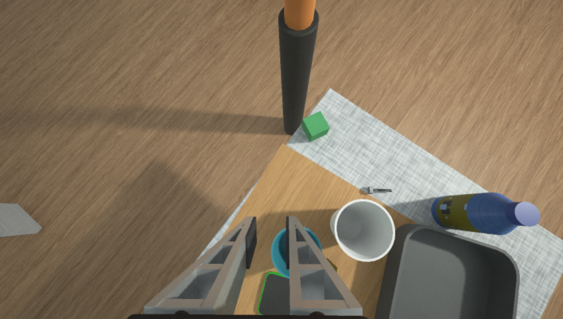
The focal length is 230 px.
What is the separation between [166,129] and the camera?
1186mm

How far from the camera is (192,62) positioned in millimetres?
1264

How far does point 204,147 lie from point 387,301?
1009 millimetres

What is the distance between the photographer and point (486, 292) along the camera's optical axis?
0.394 meters

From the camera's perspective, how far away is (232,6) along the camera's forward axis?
1.335 metres

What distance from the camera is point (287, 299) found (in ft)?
1.299

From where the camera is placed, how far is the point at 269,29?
4.248 ft

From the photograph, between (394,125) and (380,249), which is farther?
(394,125)

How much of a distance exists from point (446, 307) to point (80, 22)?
2028 mm

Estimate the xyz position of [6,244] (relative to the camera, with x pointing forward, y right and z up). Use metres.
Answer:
(1.087, -1.301, -0.403)

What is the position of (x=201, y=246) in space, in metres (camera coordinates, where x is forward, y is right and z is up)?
(1.061, -0.369, -0.403)

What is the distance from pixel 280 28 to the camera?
0.502m

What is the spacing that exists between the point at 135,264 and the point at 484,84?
193.2 cm

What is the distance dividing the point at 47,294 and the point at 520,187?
222.9cm

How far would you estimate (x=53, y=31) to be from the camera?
4.369 feet

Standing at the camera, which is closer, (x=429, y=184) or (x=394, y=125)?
(x=429, y=184)

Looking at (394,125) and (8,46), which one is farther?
(8,46)
